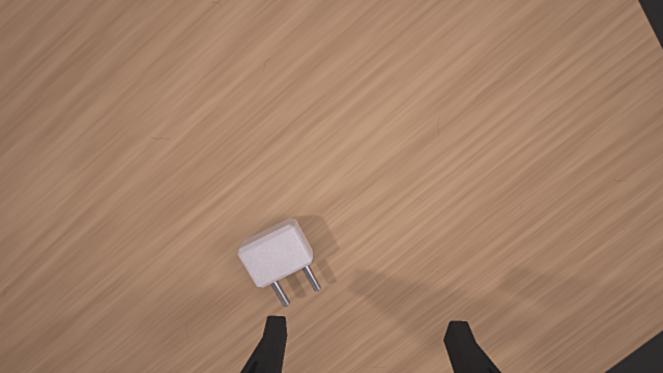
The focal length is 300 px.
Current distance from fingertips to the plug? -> 5.4 cm.
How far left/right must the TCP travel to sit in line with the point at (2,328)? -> Left by 19.5 cm.
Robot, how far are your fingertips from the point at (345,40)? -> 13.6 cm.
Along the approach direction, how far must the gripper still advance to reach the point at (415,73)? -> 8.1 cm.
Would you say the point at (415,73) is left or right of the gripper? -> Right.
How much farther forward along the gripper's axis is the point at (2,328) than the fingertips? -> 1.7 cm.
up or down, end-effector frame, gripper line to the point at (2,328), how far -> Down by 2.9 cm.
